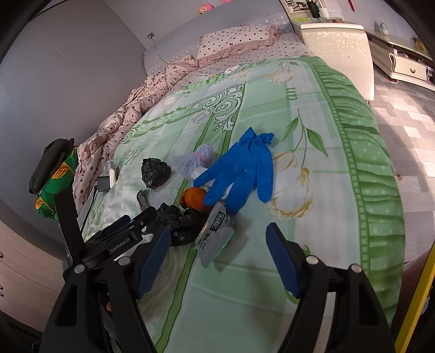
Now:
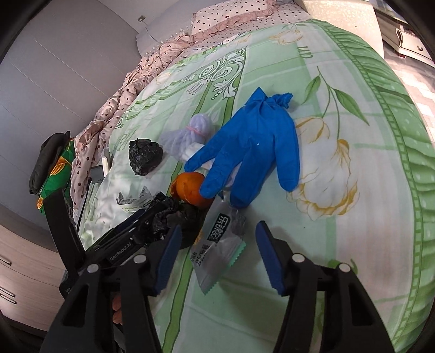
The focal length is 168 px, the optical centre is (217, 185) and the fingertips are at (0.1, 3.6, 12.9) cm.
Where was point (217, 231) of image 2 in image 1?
[216, 223]
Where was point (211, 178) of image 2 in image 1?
[212, 192]
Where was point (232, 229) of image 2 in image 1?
[225, 222]
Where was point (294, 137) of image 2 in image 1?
[270, 167]
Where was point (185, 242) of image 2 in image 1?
[192, 237]
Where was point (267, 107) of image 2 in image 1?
[254, 144]
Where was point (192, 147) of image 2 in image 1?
[198, 169]
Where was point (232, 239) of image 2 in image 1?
[225, 228]
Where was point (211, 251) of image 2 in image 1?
[211, 238]
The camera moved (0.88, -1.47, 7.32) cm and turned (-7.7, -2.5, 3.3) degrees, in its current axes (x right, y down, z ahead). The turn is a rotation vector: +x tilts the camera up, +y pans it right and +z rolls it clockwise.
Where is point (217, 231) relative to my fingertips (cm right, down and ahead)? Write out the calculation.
In image 1: (216, 223)
Lens distortion: small
Without the rotation = (216, 223) rotated by (7.7, 2.5, -3.3) degrees = (225, 200)
Parallax in y = 200 - 231 = -31 px
Pixels from centre = 200 - 185 = 15 px
Depth = (focal length × move down - pixels from centre × move ahead) / parallax = (168 × (-1.47) - 15 × 7.32) / (-31) = (-246.96 - 109.8) / (-31) = -356.76 / (-31) = 11.5 cm
Right of the camera ≈ 0.0 cm
Down from the camera ≈ 3.3 cm
Offset = (right, down, depth) - fingertips = (0.0, 3.3, 11.5) - (0.1, 3.6, 12.9) = (-0.1, -0.3, -1.4) cm
Between the fingers? yes
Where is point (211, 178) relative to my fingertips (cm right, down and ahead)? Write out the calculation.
In image 1: (212, 192)
Lens distortion: small
Without the rotation = (212, 192) rotated by (7.7, 2.5, -3.3) degrees = (219, 169)
Parallax in y = 169 - 178 = -9 px, too small to triangulate
Estimated depth ≈ 17.0 cm
Right of the camera = (x - centre x) × depth / focal length = (211 - 217) × 17.0 / 168 = -0.6 cm
Down from the camera = (y - centre y) × depth / focal length = (178 - 185) × 17.0 / 168 = -0.7 cm
Offset = (right, down, depth) - fingertips = (-0.6, -0.7, 17.0) - (0.1, 3.6, 12.9) = (-0.7, -4.3, 4.1) cm
Between the fingers? no
